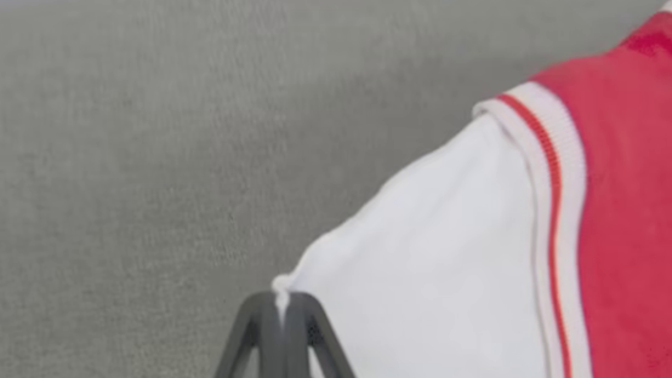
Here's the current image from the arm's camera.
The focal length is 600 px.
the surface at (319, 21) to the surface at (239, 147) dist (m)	0.090
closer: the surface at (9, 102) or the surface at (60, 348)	surface at (60, 348)
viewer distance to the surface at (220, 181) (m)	0.295
